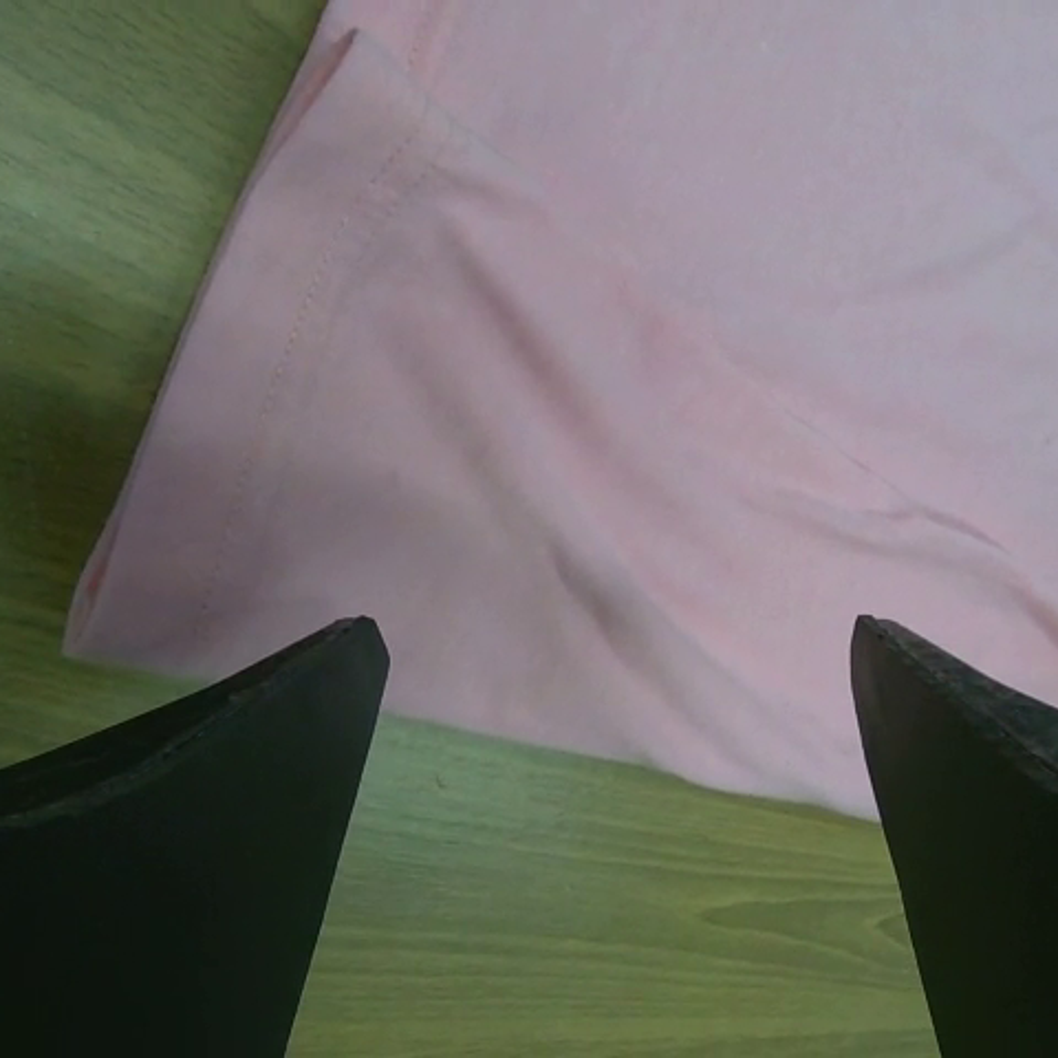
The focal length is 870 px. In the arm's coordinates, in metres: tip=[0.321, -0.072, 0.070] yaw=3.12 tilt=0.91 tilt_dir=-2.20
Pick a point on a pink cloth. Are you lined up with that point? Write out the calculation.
Pink cloth: at (640, 342)
Spot straight below the gripper: (467, 574)
Error right in the picture ≈ 0.047 m
Error up in the picture ≈ 0.053 m
Picture right, in the arm's axes = (cos(yaw), sin(yaw)) = (cos(3.12), sin(3.12)) = (-1.000, 0.022)
Picture up, in the arm's axes = (-sin(yaw), cos(yaw)) = (-0.022, -1.000)
Move = error right · picture right + error up · picture up = 0.047 · (-1.000, 0.022) + 0.053 · (-0.022, -1.000) = (-0.048, -0.052) m
Target = tip + move = (0.321, -0.072) + (-0.048, -0.052) = (0.273, -0.124) m
Length of the move = √((-0.048)² + (-0.052)²) = 0.071 m
Lined up (within 0.02 m)? 0.071 ≥ 0.02, so no
